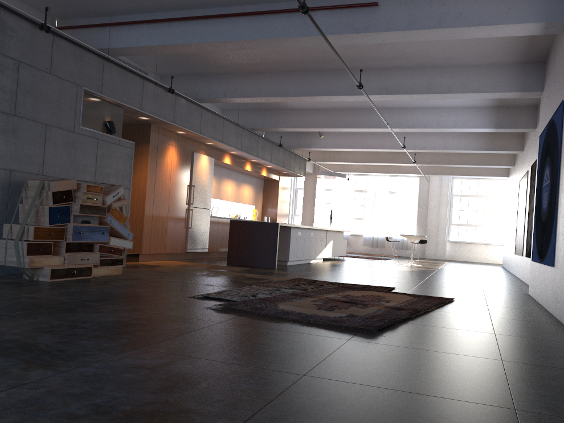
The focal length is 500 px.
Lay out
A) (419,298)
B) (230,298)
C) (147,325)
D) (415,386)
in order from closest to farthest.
(415,386), (147,325), (230,298), (419,298)

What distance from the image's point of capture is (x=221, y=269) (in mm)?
9599

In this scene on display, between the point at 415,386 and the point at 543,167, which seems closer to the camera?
the point at 415,386

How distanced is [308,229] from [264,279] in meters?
5.00

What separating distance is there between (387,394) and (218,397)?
2.81 feet

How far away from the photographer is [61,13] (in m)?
8.20

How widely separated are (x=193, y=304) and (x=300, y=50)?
5.49 metres

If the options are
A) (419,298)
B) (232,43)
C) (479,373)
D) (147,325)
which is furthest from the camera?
(232,43)

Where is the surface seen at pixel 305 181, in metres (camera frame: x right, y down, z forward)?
(1.01, -1.31, 21.97)

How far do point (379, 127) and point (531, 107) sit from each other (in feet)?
11.3

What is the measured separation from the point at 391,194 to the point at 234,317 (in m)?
19.9

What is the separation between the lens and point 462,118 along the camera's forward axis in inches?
458

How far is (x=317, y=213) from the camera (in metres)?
22.1

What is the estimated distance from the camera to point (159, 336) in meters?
3.56

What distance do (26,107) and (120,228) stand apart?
2001 mm

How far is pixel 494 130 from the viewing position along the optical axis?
1157cm

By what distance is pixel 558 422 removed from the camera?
2.26 m

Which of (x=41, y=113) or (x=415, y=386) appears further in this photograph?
(x=41, y=113)

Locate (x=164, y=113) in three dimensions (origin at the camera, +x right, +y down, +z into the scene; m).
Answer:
(-2.20, -1.83, 9.61)

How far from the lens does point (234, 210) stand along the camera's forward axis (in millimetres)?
15410

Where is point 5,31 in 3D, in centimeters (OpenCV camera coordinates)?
(-339, -222, 644)

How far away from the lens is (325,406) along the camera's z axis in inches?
91.3

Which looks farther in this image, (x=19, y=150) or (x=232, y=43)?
(x=232, y=43)
